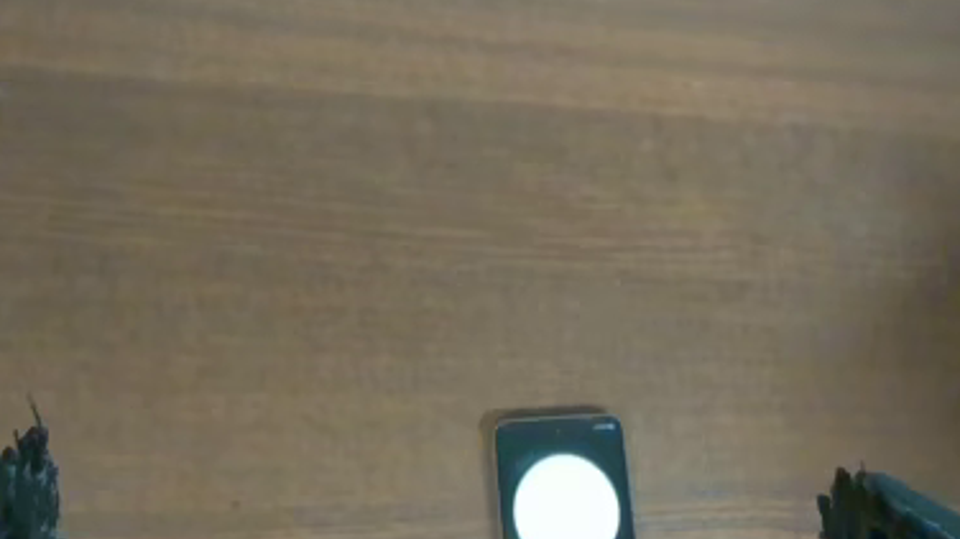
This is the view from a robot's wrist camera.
Is the phone at x=568, y=537 leftward or rightward of the gripper? Reply in plain English. Right, that's it.
tcp to the phone at x=568, y=537 along the approach axis, how far
Reply in plain English. It's 9.4 in.
How far should the fingers shift up or down, in the wrist frame, to be in line with the phone at x=568, y=537? Reply in plain English. 10.4 in down.
